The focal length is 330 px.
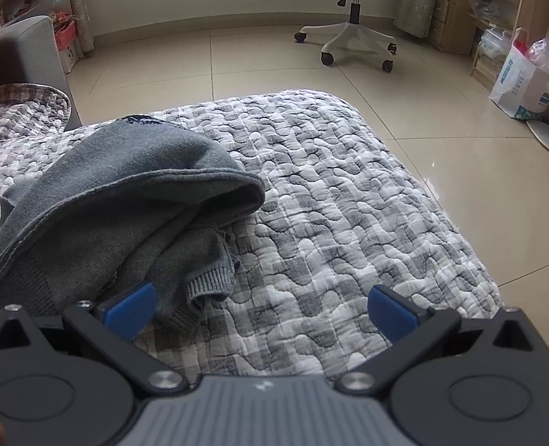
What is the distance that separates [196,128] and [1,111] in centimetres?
43.1

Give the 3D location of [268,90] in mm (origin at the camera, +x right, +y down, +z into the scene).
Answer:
(-21, -522, 1222)

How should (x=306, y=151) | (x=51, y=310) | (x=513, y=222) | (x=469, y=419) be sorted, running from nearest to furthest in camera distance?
(x=469, y=419) < (x=51, y=310) < (x=306, y=151) < (x=513, y=222)

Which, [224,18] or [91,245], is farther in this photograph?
[224,18]

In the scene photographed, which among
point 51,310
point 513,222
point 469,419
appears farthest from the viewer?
point 513,222

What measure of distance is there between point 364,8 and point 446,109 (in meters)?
1.111

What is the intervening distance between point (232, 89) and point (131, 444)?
1322 millimetres

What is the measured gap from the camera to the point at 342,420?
4.9 centimetres

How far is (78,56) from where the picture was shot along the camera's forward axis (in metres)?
1.527

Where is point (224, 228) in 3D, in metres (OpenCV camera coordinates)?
(-0.039, 0.004, 0.258)

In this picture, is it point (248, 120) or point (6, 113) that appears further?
point (6, 113)

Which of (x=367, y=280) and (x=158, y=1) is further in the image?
(x=158, y=1)

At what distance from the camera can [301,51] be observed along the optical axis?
4.952 feet

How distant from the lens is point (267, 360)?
0.196 m

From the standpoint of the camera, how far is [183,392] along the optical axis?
5.6 centimetres

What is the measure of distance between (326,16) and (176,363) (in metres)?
2.212

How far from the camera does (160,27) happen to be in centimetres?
167.0

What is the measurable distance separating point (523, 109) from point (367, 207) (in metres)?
1.516

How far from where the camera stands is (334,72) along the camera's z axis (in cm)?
136.4

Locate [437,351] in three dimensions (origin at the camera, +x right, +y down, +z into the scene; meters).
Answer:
(0.041, 0.033, 0.071)

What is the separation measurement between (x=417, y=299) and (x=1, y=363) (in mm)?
243

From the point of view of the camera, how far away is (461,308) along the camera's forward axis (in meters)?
0.216

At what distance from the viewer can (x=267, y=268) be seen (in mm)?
240
